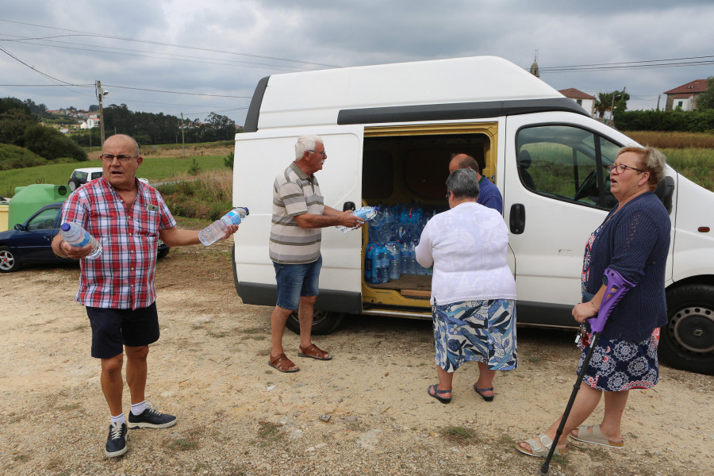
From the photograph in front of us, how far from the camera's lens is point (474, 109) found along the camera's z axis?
4207mm

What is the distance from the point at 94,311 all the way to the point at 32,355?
271 centimetres

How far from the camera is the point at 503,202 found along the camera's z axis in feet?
13.5

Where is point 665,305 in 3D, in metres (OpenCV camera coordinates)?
(1.66, 0.37, 2.62)

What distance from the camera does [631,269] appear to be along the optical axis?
2406 millimetres

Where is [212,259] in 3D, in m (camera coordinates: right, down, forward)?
(-2.90, 0.44, 9.73)

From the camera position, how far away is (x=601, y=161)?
158 inches

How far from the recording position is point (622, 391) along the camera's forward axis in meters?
2.80

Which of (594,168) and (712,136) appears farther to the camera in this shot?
(712,136)

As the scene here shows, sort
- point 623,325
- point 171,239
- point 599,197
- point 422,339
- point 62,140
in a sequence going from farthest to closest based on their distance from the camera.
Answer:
point 62,140, point 422,339, point 599,197, point 171,239, point 623,325

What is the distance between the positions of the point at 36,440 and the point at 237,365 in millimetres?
1588

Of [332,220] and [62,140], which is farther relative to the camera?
[62,140]

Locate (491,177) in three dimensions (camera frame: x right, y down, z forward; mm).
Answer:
(1174, -530, 4234)

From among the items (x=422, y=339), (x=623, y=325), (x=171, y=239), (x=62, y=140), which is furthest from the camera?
(x=62, y=140)

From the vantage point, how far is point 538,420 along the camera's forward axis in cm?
337

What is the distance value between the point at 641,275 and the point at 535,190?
5.95ft

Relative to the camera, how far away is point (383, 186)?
7117 mm

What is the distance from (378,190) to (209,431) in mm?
4502

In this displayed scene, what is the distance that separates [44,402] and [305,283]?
2.22 m

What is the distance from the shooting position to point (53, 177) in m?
37.6

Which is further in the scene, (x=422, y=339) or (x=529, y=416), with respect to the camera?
(x=422, y=339)

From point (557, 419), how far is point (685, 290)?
1.63 meters

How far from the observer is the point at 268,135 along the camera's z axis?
15.5ft
